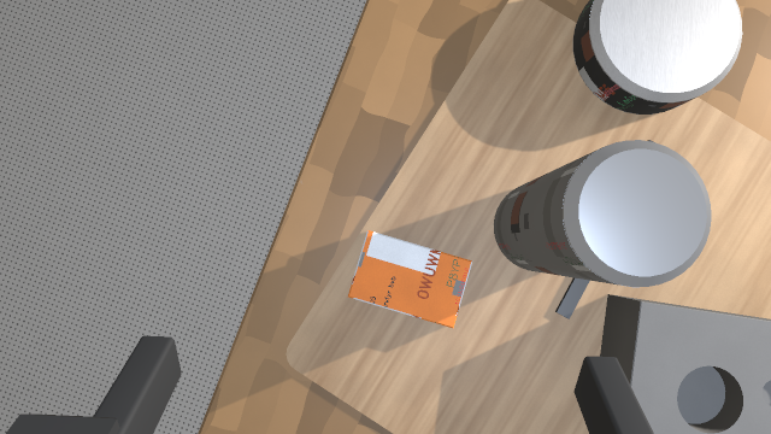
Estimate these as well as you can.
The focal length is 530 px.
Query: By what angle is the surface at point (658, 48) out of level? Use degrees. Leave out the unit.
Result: 0
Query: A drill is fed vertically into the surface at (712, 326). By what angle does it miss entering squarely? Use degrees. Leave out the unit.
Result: 0
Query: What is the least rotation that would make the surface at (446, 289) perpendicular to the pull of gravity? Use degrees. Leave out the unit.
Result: 0
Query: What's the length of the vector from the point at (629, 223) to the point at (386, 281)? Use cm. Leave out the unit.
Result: 15
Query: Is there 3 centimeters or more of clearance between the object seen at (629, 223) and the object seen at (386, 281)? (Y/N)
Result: N.
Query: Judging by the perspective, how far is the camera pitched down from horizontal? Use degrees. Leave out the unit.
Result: 87
